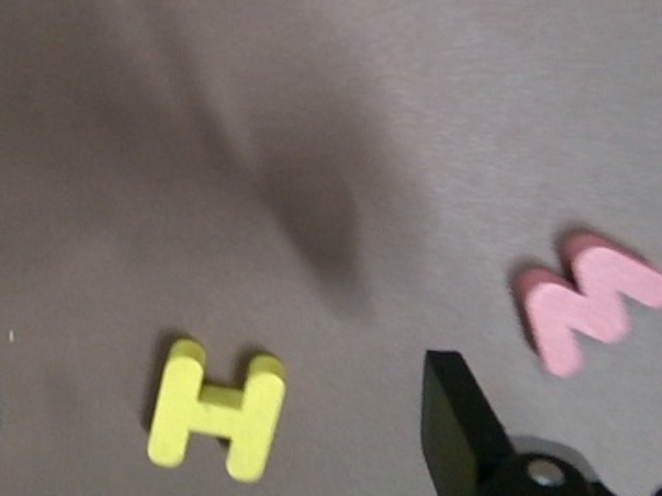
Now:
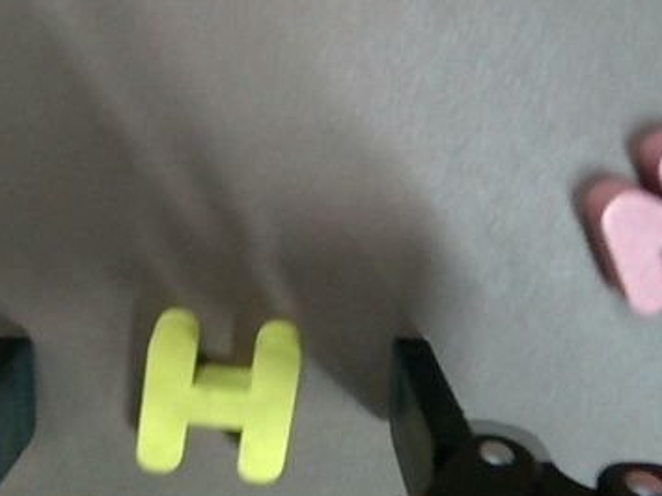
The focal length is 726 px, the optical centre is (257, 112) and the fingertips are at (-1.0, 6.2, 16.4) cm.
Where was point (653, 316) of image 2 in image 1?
[564, 378]
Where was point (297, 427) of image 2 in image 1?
[277, 441]
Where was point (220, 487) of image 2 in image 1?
[212, 482]
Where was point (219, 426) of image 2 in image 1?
[213, 434]
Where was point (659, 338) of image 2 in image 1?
[568, 396]
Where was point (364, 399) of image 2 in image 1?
[332, 425]
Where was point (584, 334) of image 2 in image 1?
[509, 387]
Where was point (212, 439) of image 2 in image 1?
[208, 444]
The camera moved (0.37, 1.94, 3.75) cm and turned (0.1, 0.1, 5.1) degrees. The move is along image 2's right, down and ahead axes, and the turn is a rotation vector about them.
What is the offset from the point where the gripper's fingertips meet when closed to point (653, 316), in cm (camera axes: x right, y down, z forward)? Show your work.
In image 1: (564, 378)
Lens distortion: small
Corrected for the turn = (564, 378) rotated by (-0.1, -0.1, -5.1) degrees = (585, 351)
Disparity in x = 585 − 653 = -68 px
Pixels from centre = 585 − 257 = 328 px
Depth = (focal length × move right − pixels from centre × move ahead) ÷ disparity = (726 × 0.37 − 328 × 3.75) ÷ (-68) = (268.62 − 1230) ÷ (-68) = -961.38 ÷ (-68) = 14.1 cm
Right of the camera = (x − centre x) × depth ÷ focal length = (653 − 257) × 14.1 ÷ 726 = 7.7 cm
Down from the camera = (y − centre y) × depth ÷ focal length = (316 − 112) × 14.1 ÷ 726 = 4.0 cm
From the fingertips = (right, down, depth) − fingertips = (7.7, 4.0, 14.1) − (-1.0, 6.2, 16.4) = (8.7, -2.2, -2.3) cm
If I closed now, would that point be between the fingertips? no
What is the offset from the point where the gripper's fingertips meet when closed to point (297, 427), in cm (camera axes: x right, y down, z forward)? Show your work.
In image 1: (277, 441)
Lens distortion: small
Corrected for the turn = (277, 441) rotated by (-0.1, -0.1, -5.1) degrees = (305, 439)
Disparity in y = 439 − 427 = 12 px
Pixels from centre = 439 − 112 = 327 px
Depth = (focal length × move down − pixels from centre × move ahead) ÷ disparity = (726 × 1.94 − 327 × 3.75) ÷ 12 = (1408.44 − 1226.25) ÷ 12 = 182.19 ÷ 12 = 15.2 cm
Right of the camera = (x − centre x) × depth ÷ focal length = (297 − 257) × 15.2 ÷ 726 = 0.8 cm
Down from the camera = (y − centre y) × depth ÷ focal length = (427 − 112) × 15.2 ÷ 726 = 6.6 cm
From the fingertips = (right, down, depth) − fingertips = (0.8, 6.6, 15.2) − (-1.0, 6.2, 16.4) = (1.8, 0.4, -1.2) cm
If I closed now, would that point be between the fingertips? yes
